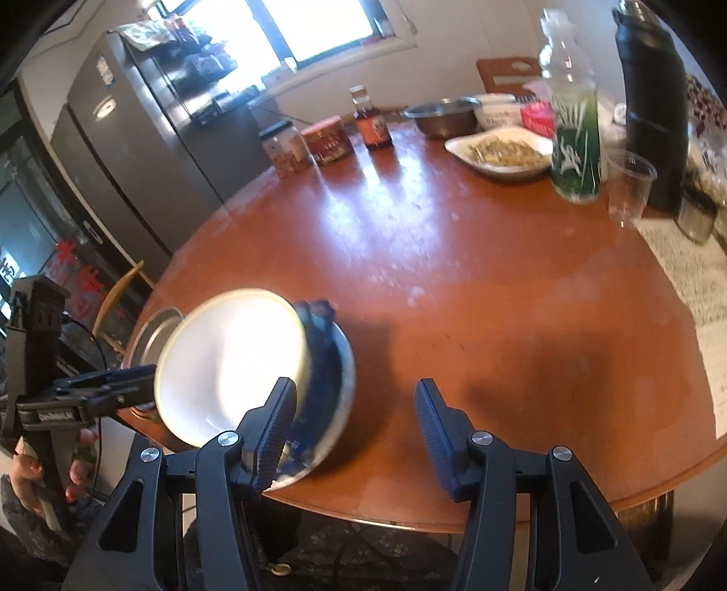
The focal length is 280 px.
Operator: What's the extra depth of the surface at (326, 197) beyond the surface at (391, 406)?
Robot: Estimated 0.266 m.
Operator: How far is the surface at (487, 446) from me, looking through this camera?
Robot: Roughly 0.070 m from the viewpoint.
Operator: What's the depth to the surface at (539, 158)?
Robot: It's roughly 0.301 m from the lens.
